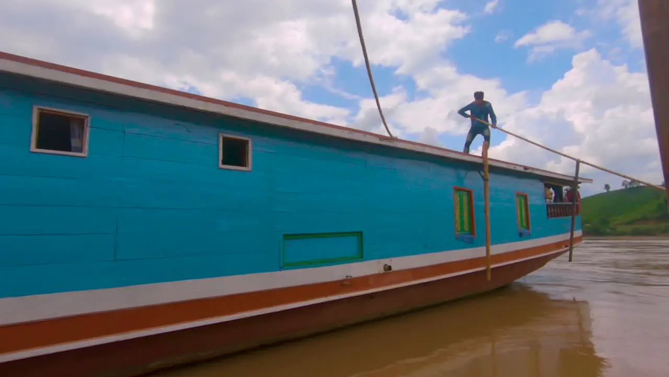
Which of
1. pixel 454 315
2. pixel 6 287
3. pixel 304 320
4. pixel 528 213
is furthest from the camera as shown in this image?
pixel 528 213

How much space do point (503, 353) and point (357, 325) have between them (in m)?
1.93

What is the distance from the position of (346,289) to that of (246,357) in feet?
4.66

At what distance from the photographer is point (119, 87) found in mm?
3387

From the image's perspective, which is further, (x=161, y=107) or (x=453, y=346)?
(x=453, y=346)

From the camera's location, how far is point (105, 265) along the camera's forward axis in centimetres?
326

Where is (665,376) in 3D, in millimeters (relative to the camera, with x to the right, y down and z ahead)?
(3215, 1822, 3828)

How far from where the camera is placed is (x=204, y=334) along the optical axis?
3.86 metres

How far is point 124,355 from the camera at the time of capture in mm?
3395

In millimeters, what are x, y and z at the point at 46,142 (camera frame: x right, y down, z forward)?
(-2511, -404, 3436)

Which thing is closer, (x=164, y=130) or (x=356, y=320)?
(x=164, y=130)

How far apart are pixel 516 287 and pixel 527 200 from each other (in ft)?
7.34

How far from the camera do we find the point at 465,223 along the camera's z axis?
7.01 meters

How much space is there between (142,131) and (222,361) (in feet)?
8.07

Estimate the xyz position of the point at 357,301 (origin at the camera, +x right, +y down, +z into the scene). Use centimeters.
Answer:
(31, 152, 531)

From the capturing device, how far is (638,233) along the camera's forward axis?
33.5 meters

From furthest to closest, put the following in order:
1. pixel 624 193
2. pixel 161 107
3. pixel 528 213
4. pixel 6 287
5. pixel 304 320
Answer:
1. pixel 624 193
2. pixel 528 213
3. pixel 304 320
4. pixel 161 107
5. pixel 6 287

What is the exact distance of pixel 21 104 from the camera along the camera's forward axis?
305 cm

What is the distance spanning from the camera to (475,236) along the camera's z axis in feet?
23.1

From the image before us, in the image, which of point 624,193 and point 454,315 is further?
point 624,193

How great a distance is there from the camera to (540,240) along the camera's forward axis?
882 cm

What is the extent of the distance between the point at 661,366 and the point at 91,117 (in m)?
6.02

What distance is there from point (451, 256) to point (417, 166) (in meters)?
1.64
